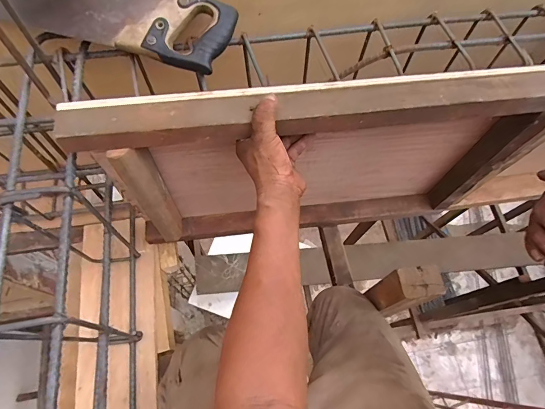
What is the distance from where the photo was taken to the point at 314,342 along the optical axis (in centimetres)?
62.5

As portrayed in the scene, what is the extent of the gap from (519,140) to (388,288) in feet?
1.008

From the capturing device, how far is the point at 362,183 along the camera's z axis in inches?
28.36

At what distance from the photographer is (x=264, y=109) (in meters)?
0.421

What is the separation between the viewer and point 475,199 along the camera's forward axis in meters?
0.832

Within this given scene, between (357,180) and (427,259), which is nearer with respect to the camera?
(357,180)

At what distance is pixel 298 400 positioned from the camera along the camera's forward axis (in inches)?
12.41

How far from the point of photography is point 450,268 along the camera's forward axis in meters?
1.985

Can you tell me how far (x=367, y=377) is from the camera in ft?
1.660

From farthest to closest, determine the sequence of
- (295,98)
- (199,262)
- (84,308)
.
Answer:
1. (199,262)
2. (84,308)
3. (295,98)

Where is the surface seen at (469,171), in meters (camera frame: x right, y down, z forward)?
(0.367, -0.061, 0.666)

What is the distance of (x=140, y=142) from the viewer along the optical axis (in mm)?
436

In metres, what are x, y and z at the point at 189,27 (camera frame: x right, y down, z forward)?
(-0.130, -0.277, 0.551)

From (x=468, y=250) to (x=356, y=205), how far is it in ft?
4.797

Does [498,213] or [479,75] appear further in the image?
[498,213]

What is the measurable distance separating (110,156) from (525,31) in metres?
0.749

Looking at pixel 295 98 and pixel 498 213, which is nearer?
pixel 295 98

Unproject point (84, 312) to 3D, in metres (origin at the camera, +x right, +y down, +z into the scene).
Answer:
(-0.385, 0.220, 0.717)

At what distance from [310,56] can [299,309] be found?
0.471 meters

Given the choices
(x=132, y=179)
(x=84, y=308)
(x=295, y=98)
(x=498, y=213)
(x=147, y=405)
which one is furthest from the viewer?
(x=498, y=213)

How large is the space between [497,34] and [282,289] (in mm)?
582

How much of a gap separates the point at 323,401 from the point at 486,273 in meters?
1.958

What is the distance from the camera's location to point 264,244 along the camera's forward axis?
0.390m
